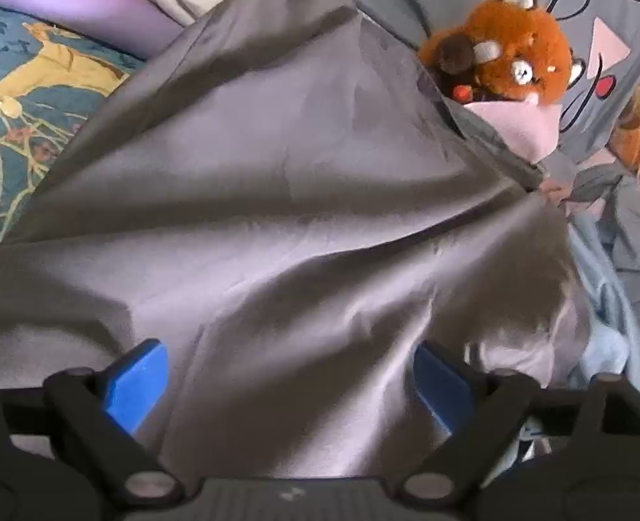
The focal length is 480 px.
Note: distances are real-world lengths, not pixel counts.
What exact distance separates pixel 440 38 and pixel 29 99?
0.474 m

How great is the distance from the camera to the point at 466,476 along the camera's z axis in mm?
63

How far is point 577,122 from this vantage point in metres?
0.695

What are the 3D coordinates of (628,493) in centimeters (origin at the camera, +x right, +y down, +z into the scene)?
(4.6, 3.5, 5.3)

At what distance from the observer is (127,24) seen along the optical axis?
249 millimetres

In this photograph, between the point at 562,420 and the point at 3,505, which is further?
the point at 562,420

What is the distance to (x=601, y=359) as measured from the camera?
0.401 m

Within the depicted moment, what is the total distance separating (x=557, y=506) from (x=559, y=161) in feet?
2.498

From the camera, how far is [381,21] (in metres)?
0.569

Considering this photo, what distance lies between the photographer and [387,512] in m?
0.056

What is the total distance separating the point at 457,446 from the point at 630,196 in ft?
2.392

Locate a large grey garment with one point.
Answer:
[310, 169]

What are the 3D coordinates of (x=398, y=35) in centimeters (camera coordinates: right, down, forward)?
(11.0, -30.1, 58.3)

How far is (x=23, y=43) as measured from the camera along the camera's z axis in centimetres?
21.3

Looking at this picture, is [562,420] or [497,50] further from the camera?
[497,50]

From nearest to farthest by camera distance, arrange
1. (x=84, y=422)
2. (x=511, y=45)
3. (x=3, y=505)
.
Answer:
(x=3, y=505), (x=84, y=422), (x=511, y=45)

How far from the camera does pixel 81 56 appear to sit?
0.232 m

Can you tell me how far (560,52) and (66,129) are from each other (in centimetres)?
51.2

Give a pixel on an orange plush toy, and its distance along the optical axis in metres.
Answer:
(509, 57), 0.464 metres
